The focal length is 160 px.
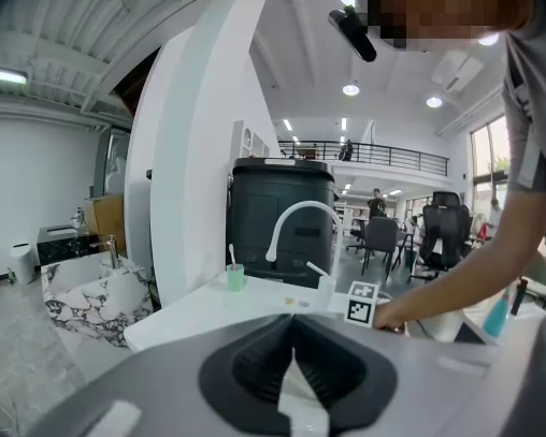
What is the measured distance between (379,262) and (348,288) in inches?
58.94

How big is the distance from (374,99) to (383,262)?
6.041 m

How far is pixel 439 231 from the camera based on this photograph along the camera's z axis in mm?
1268

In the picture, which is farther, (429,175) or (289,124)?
(289,124)

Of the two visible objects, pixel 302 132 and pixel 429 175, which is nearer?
pixel 429 175

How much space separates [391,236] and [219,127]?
2023 millimetres

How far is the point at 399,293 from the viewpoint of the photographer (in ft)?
4.550

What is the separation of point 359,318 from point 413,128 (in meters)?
7.705

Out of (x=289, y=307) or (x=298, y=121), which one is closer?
(x=289, y=307)

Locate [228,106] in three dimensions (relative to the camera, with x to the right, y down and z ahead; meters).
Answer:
(-0.203, -0.495, 0.646)

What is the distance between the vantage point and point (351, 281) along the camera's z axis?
5.707 feet

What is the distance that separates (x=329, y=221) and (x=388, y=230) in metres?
1.422

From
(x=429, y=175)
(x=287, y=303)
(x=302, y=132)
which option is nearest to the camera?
(x=287, y=303)

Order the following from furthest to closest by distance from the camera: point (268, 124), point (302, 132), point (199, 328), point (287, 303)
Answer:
point (302, 132)
point (268, 124)
point (287, 303)
point (199, 328)

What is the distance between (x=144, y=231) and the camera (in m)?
1.204

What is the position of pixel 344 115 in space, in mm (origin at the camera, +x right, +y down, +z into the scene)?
(2637, -4029, 5374)

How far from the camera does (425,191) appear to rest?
4872 millimetres

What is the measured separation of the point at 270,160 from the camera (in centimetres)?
69.7

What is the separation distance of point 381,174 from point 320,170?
19.469 ft

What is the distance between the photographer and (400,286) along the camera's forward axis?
1.561 m

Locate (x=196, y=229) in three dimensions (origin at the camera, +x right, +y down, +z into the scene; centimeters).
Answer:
(-28.5, 3.7, 57.7)

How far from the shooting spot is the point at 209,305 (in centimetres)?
47.5

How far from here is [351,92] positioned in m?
4.250
